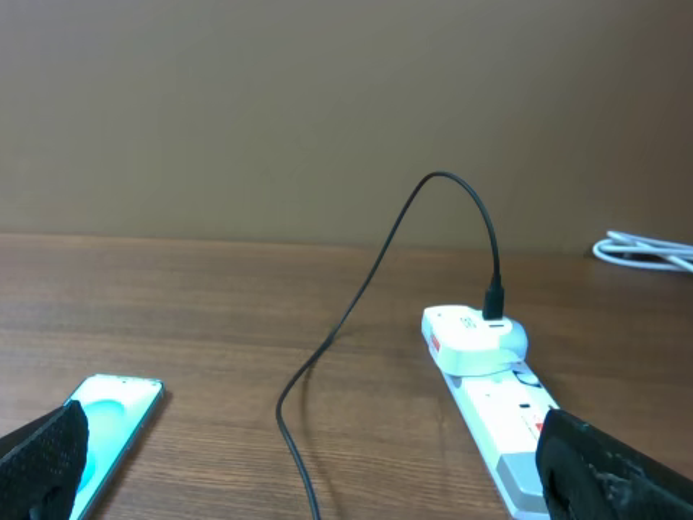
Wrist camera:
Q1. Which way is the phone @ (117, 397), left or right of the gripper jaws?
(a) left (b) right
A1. a

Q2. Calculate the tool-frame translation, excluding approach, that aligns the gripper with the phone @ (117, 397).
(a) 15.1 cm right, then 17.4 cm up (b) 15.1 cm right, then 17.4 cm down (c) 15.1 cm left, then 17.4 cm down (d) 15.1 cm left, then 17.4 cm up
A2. c

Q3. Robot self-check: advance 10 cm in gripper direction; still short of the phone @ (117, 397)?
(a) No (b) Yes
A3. b

